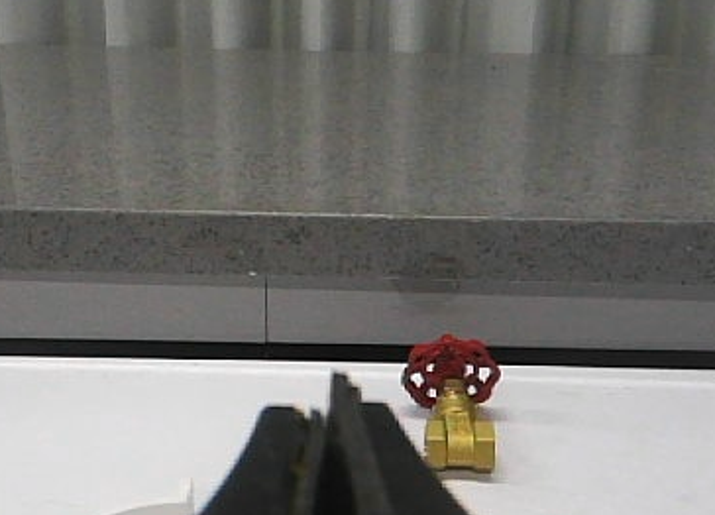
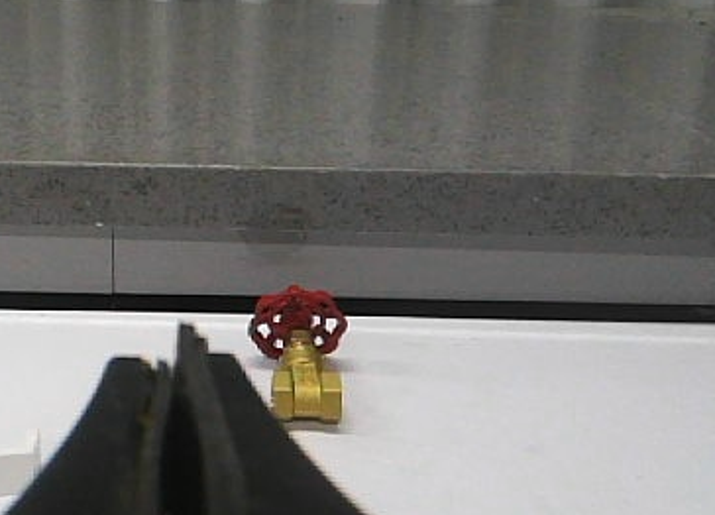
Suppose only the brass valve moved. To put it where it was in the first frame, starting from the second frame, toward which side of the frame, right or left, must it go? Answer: right
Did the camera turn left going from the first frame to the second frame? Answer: no
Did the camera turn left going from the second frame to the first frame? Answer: yes
